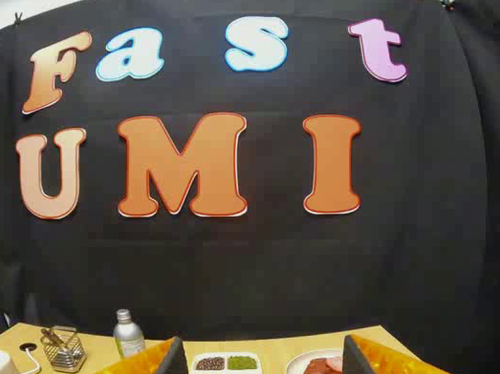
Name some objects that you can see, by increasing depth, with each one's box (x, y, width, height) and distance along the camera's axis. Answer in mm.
black wire basket: [40, 325, 46, 48]; 551 mm
clear bottle: [114, 309, 31, 50]; 554 mm
orange letter: [22, 31, 70, 83]; 815 mm
orange letter: [118, 113, 129, 105]; 835 mm
orange letter: [15, 128, 71, 91]; 845 mm
orange letter: [303, 114, 57, 101]; 859 mm

